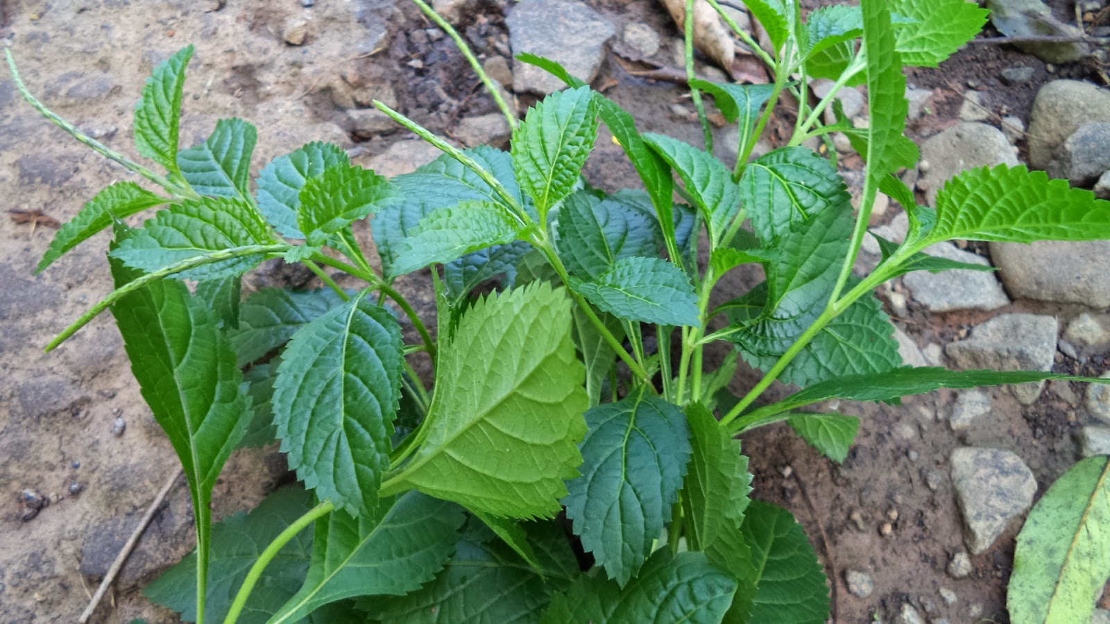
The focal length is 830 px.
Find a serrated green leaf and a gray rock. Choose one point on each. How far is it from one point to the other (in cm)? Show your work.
Serrated green leaf: at (184, 383), depth ~ 22.6 cm
Gray rock: at (1010, 349), depth ~ 33.5 cm
Offset in the image plane ~ 28.4 cm
Depth offset = 33.5 - 22.6 = 10.9 cm
Straight-line distance = sqrt(offset in the image plane**2 + depth offset**2) = sqrt(28.4**2 + 10.9**2) = 30.4 cm
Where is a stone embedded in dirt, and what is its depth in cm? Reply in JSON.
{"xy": [956, 283], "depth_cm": 35.3}
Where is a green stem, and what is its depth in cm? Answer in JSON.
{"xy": [166, 274], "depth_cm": 19.3}
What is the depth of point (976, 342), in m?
0.341
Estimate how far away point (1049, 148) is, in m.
0.386
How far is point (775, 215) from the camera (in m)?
0.246
